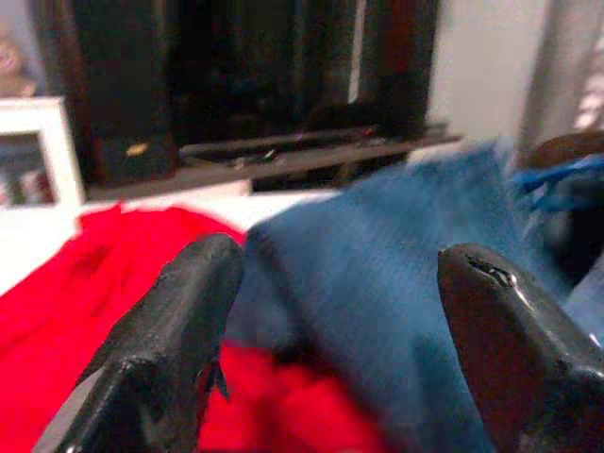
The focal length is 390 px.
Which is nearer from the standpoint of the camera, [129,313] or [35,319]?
[129,313]

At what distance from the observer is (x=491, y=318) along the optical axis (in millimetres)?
76

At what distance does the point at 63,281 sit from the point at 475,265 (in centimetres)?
41.4

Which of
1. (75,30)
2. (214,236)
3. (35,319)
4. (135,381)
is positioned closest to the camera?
(135,381)

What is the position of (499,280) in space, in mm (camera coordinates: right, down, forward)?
(38, 11, 76)

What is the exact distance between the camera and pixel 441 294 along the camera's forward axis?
0.10 m

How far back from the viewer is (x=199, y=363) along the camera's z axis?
7.2cm

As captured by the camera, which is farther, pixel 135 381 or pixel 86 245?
pixel 86 245

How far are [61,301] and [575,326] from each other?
408mm

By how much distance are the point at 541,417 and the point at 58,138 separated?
122.1cm

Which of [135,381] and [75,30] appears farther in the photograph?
[75,30]

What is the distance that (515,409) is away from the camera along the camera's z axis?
0.07 metres

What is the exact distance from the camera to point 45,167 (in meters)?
1.06

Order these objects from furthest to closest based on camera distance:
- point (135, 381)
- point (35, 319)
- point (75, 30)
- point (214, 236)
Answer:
point (75, 30) > point (35, 319) > point (214, 236) > point (135, 381)

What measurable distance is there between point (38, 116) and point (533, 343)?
1219 millimetres

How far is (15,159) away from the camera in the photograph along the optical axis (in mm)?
1020

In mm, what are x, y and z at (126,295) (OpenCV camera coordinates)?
(-161, 62, 346)

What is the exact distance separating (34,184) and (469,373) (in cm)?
128.8

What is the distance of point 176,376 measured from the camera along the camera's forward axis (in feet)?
0.21

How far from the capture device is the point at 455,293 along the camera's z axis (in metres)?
0.09

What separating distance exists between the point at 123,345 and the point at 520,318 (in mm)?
67

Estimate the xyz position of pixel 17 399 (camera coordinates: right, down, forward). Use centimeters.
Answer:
(-18.9, 11.3, 25.1)

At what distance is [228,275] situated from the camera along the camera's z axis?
0.09 meters
